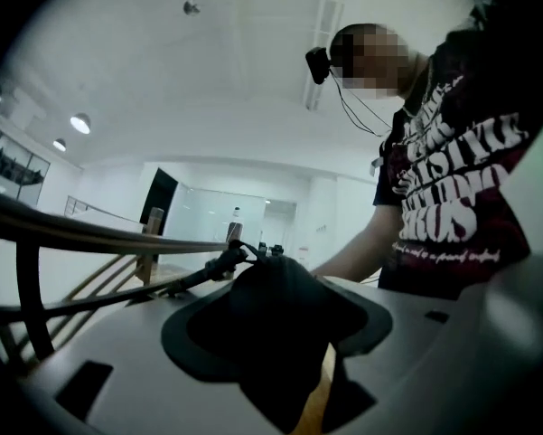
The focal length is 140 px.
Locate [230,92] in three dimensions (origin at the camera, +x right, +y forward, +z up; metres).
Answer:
(-0.798, 1.998, 2.369)

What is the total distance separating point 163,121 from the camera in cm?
197.6

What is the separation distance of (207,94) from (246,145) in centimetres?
174.7

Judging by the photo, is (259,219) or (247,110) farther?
(259,219)

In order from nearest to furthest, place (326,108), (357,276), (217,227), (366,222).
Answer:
(357,276), (366,222), (326,108), (217,227)

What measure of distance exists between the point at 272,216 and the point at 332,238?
3751 millimetres

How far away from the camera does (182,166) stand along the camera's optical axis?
10.929 feet

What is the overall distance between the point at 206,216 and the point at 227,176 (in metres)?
1.284

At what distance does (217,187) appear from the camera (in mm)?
3771

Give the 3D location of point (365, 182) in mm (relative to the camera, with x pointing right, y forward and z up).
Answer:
(1362, 1708, 506)

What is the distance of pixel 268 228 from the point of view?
5324mm

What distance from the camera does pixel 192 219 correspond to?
3639 mm

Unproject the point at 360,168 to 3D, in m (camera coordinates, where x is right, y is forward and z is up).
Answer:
(1.311, 1.718, 0.713)

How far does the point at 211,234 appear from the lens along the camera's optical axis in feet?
11.687

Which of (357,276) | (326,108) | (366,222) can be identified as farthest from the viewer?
(326,108)

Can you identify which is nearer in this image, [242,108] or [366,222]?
[366,222]

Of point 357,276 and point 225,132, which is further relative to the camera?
point 225,132

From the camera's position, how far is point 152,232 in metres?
1.735

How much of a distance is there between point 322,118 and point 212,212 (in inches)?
134.89

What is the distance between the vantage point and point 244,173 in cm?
378.3

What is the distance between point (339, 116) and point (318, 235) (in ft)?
7.213

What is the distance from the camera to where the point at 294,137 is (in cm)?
183.4

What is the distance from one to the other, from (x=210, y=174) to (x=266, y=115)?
258.9 cm
